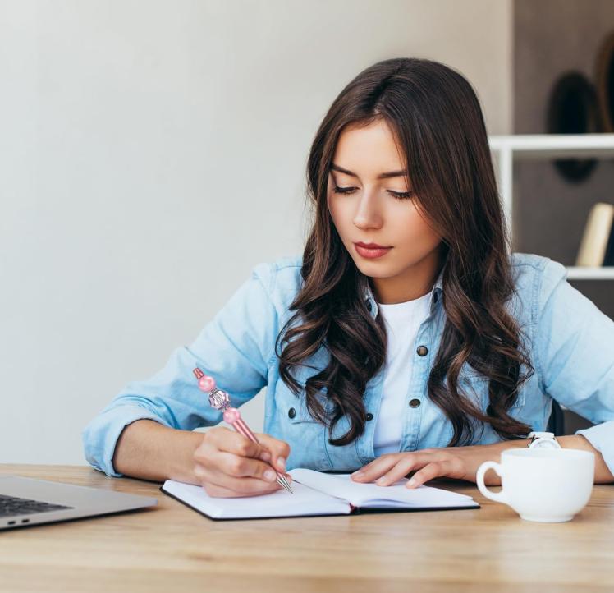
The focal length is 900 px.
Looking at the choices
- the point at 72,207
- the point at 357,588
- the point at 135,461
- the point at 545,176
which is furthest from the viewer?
the point at 545,176

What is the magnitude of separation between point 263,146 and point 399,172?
1.49 meters

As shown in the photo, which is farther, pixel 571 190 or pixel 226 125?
pixel 571 190

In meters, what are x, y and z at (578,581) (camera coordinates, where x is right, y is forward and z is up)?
(0.23, 0.77, -0.24)

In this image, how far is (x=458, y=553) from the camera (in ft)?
2.81

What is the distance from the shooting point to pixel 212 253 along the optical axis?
8.90ft

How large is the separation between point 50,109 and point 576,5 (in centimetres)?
254

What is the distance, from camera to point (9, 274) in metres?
2.30

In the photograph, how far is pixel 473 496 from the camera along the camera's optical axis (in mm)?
1160

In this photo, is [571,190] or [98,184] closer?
[98,184]

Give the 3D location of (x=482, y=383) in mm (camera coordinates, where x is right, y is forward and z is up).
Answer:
(296, 1524, -147)

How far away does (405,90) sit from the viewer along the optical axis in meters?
1.46

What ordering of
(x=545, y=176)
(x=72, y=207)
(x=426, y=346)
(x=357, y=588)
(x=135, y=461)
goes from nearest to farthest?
(x=357, y=588) < (x=135, y=461) < (x=426, y=346) < (x=72, y=207) < (x=545, y=176)

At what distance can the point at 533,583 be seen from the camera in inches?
30.1

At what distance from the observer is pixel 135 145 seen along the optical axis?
8.24 feet

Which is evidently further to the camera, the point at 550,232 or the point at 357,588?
the point at 550,232

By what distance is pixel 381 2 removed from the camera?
10.6 feet

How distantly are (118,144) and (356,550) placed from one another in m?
1.83

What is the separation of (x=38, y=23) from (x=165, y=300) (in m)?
0.82

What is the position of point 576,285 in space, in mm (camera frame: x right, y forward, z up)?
(1101, 3689, 45)

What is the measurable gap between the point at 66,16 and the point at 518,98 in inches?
84.4

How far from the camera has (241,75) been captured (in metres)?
2.77

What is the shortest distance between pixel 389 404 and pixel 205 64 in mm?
1493
